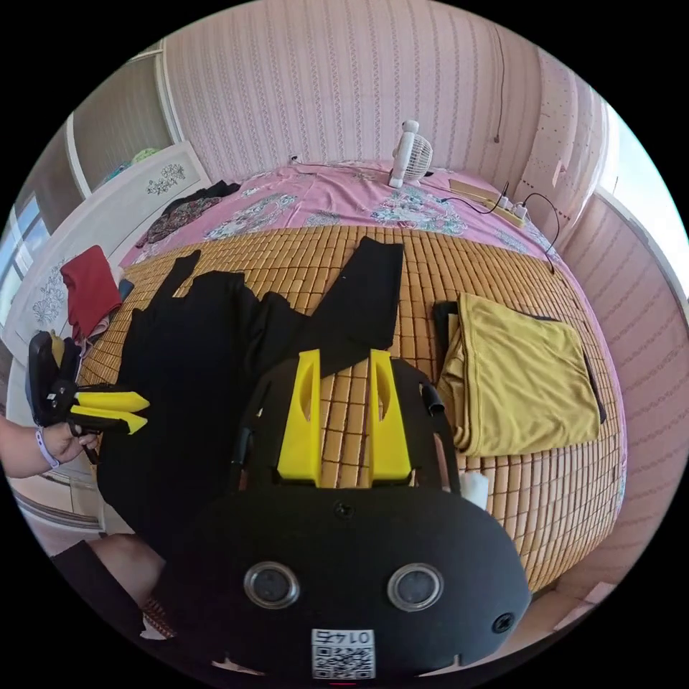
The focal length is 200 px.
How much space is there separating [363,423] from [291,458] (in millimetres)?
173

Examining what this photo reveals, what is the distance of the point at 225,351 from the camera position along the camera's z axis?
27.6 centimetres

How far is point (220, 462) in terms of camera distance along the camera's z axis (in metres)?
0.201

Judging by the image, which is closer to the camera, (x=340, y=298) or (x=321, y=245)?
(x=340, y=298)

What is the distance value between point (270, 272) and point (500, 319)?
1.351ft

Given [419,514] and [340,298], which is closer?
[419,514]

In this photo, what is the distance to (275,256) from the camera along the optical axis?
394 mm

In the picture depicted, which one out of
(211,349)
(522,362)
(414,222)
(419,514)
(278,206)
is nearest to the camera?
(419,514)

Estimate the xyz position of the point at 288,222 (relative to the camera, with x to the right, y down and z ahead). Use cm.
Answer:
(-15.5, -35.1, 47.5)

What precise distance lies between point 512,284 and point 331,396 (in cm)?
42.7

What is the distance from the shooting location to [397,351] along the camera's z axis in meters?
0.267

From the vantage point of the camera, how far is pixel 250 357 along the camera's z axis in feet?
0.843

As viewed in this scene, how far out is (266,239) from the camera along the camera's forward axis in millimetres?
436

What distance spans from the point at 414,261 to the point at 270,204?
574 millimetres

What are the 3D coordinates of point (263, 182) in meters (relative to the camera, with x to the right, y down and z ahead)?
(-0.425, -0.876, 0.779)

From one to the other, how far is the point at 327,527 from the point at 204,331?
35.9 centimetres

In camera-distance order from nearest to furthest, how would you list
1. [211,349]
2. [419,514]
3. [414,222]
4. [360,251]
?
[419,514]
[211,349]
[360,251]
[414,222]

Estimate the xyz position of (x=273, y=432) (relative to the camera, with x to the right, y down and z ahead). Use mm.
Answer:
(-27, 31, 70)

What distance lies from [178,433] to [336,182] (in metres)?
0.908

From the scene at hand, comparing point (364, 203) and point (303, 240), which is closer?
point (303, 240)

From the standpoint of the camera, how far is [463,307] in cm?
25.8

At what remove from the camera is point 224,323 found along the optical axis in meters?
0.300

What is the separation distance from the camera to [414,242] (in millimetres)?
392
